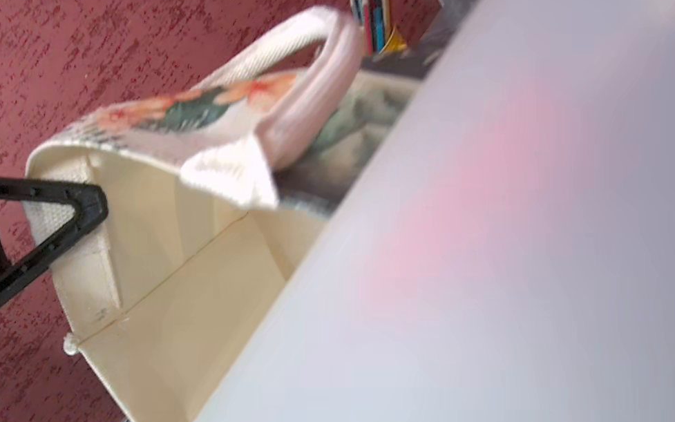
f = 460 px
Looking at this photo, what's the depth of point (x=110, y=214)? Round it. 0.22 meters, roughly.
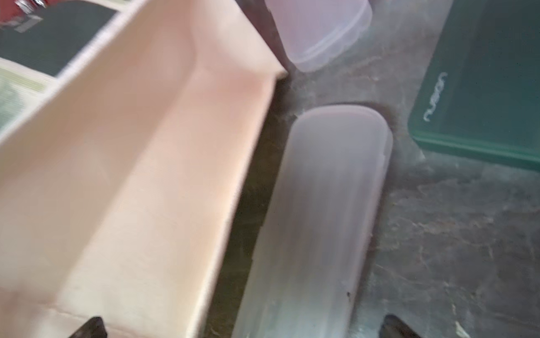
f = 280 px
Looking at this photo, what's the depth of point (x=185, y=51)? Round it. 0.20 meters, roughly.
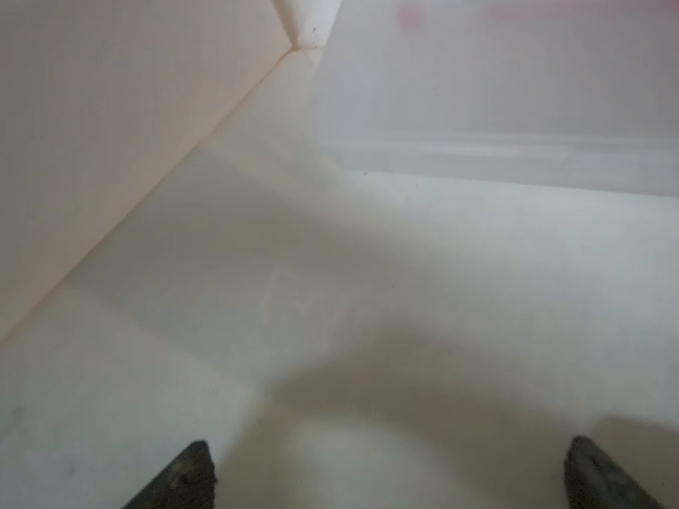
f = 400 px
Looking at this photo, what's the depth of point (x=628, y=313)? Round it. 0.10 meters, roughly.
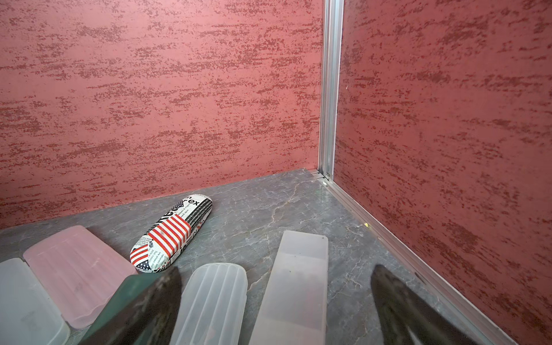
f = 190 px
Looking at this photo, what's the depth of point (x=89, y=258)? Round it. 0.29 meters, roughly.
